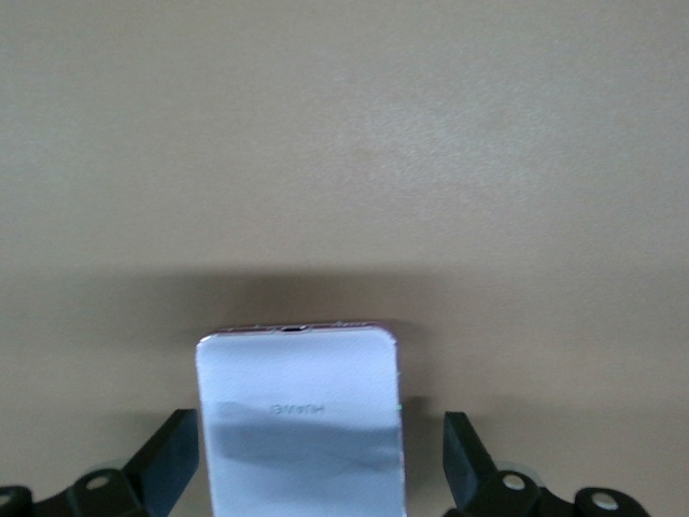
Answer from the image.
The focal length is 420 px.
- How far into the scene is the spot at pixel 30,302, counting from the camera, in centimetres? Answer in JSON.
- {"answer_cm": 16.1}
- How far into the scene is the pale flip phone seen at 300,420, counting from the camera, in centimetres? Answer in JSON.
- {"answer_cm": 13.9}
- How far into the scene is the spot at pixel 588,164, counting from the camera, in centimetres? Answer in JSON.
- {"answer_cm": 15.3}
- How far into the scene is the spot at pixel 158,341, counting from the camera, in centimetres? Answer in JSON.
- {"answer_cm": 16.2}
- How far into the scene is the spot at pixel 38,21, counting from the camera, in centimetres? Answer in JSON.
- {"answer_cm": 15.0}
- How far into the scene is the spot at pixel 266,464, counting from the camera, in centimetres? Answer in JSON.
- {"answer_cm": 14.0}
